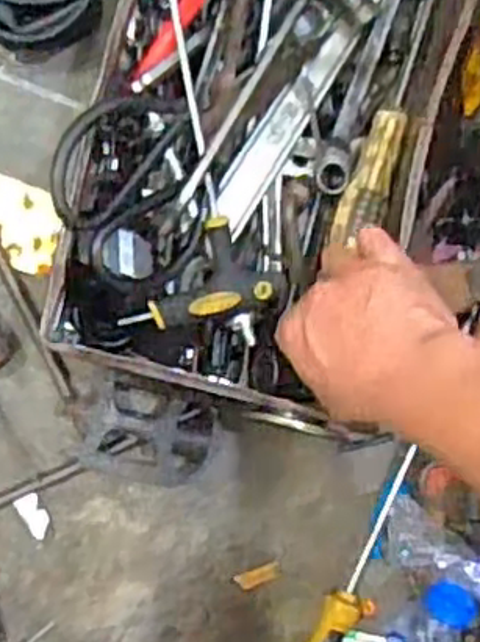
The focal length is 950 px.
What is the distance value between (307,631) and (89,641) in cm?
15.7

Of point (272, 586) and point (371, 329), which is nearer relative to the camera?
point (371, 329)

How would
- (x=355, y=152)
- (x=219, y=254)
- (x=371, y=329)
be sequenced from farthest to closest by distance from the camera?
1. (x=355, y=152)
2. (x=219, y=254)
3. (x=371, y=329)

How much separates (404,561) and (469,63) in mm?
340

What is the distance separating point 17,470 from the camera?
25.42 inches

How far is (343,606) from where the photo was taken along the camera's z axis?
26.39 inches

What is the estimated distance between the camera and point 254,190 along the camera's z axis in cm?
62.3

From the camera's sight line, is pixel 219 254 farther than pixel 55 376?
No

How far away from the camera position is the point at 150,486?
0.661m

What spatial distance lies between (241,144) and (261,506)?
0.254 metres

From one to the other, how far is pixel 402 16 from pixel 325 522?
0.348 metres

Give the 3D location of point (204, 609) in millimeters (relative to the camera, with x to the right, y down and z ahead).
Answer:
(-26, 209, 676)

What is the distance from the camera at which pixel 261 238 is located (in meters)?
0.631

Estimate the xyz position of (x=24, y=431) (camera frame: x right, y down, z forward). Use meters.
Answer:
(-0.150, 0.077, 0.647)

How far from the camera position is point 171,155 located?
23.40 inches

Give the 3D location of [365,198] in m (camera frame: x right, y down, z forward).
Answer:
(0.078, -0.077, 0.614)

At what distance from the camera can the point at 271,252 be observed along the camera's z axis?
0.634 metres

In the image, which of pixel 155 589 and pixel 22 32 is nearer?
pixel 22 32

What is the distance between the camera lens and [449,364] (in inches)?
18.34

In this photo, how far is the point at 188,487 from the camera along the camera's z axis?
26.32 inches

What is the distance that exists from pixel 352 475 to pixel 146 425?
6.07 inches

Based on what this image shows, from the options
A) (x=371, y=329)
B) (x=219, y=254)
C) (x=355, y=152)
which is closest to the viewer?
(x=371, y=329)

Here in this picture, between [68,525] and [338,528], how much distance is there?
193 millimetres
